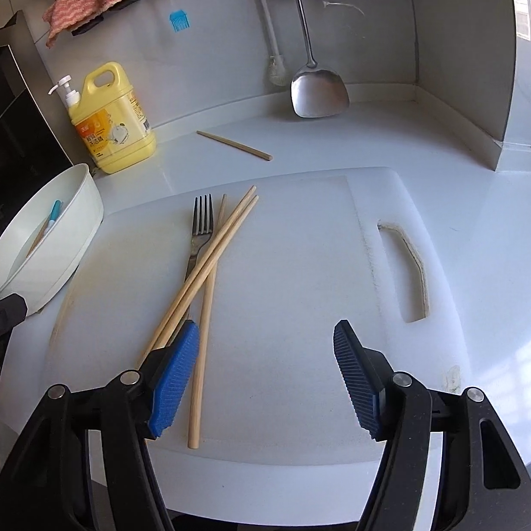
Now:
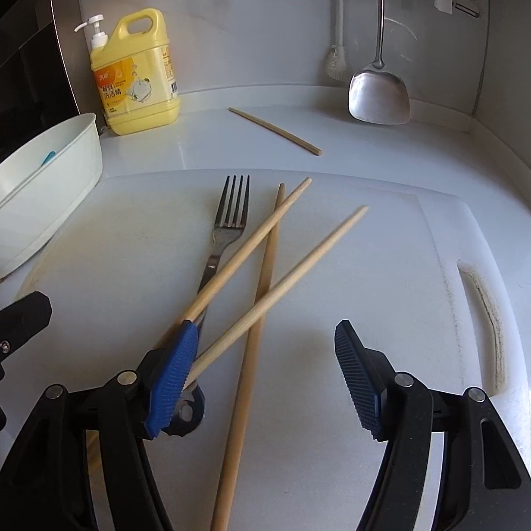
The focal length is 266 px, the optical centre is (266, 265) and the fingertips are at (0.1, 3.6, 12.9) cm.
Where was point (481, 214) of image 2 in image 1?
[417, 177]
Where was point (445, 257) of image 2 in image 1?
[366, 220]
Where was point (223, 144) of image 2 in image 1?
[195, 167]
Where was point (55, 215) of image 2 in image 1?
[75, 250]
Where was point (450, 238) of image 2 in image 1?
[372, 204]
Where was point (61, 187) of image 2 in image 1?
[76, 228]
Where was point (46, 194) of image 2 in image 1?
[65, 236]
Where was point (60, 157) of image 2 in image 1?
[71, 205]
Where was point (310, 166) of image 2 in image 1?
[261, 172]
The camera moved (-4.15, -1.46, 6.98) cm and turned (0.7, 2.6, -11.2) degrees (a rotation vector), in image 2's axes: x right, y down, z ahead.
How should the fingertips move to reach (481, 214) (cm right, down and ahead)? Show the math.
Match in image 1: (417, 177)
Lens distortion: too large to triangulate
Estimated depth ≈ 20.0 cm
Right of the camera ≈ 21.8 cm
Down from the camera ≈ -5.2 cm
Offset = (right, down, depth) − fingertips = (21.8, -5.2, 20.0) − (0.1, 3.6, 12.9) = (21.7, -8.8, 7.1) cm
Is that point where the fingertips would close? no
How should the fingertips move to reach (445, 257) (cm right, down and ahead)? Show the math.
Match in image 1: (366, 220)
Lens distortion: too large to triangulate
Estimated depth ≈ 15.5 cm
Right of the camera ≈ 12.5 cm
Down from the camera ≈ -0.6 cm
Offset = (right, down, depth) − fingertips = (12.5, -0.6, 15.5) − (0.1, 3.6, 12.9) = (12.4, -4.2, 2.6) cm
Is that point where the fingertips would close? no
